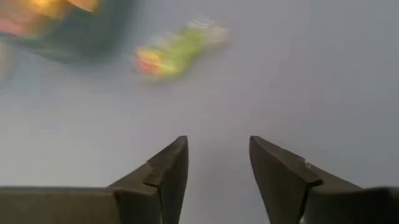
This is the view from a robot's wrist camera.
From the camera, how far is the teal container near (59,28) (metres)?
0.140 m.
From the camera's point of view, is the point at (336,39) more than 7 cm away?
Yes.
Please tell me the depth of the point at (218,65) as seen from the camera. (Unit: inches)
5.6 in.
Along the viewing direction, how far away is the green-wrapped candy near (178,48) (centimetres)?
15.4 cm.
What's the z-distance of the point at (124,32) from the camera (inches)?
6.8 in.
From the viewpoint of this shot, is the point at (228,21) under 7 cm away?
No.
